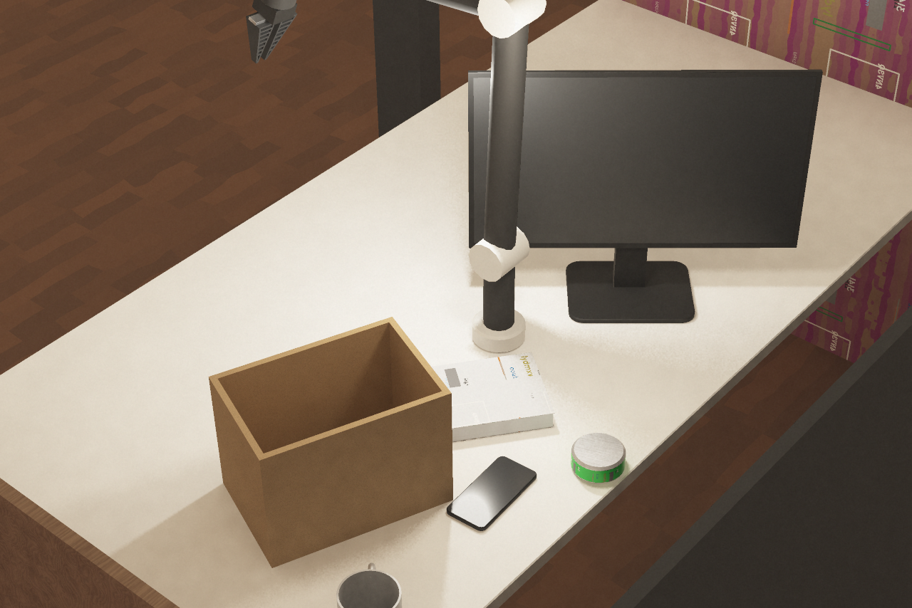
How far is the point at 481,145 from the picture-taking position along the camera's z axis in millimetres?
2722

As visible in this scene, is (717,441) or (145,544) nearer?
(145,544)

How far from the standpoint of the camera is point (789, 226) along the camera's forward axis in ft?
9.248

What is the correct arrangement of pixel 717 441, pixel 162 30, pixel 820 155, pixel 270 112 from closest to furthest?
pixel 820 155
pixel 717 441
pixel 270 112
pixel 162 30

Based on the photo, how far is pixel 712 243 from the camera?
9.327ft

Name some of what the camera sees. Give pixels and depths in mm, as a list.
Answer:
- phone [491, 493]: 2523 mm
- can [598, 458]: 2543 mm

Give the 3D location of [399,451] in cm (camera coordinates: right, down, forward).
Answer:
(-8.3, 21.6, 240.5)

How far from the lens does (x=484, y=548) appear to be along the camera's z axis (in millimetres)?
2445

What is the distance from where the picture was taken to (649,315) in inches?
112.45

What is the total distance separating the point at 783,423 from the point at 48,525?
2.014 meters

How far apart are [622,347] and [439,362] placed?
313 millimetres

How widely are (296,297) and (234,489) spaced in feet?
1.702

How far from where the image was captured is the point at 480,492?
2525 millimetres

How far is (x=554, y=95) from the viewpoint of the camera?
266.1 centimetres

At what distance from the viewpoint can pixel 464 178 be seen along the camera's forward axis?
10.526ft

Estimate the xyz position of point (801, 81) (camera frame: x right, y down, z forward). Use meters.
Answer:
(0.554, -0.357, 2.639)

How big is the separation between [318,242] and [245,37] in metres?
2.183

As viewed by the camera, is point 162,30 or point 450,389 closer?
point 450,389
